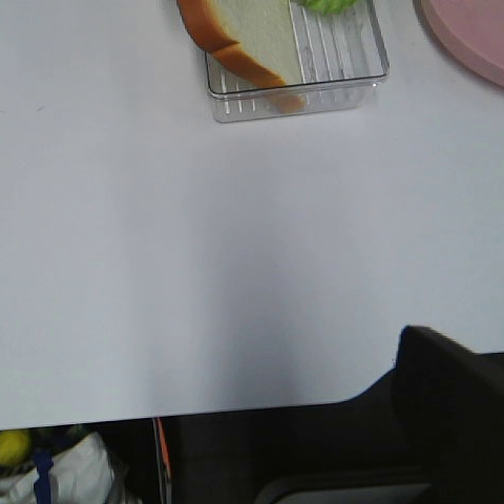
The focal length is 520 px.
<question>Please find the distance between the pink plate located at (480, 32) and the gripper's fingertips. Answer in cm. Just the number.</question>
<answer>43.8</answer>
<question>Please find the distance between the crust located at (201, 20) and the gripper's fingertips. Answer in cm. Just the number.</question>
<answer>26.2</answer>
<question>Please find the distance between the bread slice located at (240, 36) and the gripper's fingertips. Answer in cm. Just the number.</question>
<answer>27.8</answer>
